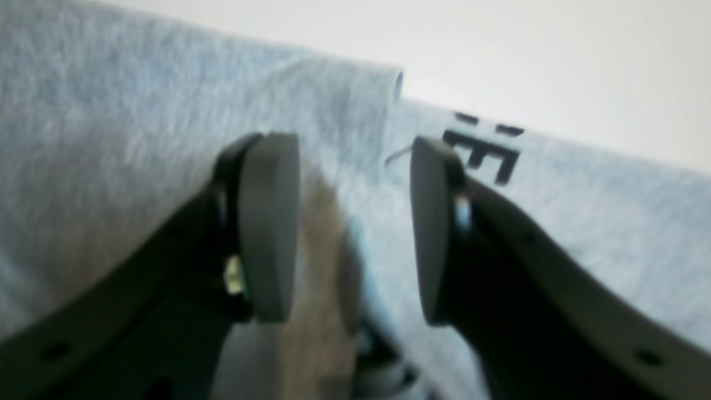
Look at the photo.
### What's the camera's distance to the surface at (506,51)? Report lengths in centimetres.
I'd say 21.6 cm.

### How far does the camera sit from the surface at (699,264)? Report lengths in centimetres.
I'd estimate 20.4 cm.

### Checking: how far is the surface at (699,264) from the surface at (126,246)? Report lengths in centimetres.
About 26.3 cm, straight-line.

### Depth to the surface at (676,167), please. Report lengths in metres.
Depth: 0.210 m.

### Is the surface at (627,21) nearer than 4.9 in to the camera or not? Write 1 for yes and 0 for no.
0

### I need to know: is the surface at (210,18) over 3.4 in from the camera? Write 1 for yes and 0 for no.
1

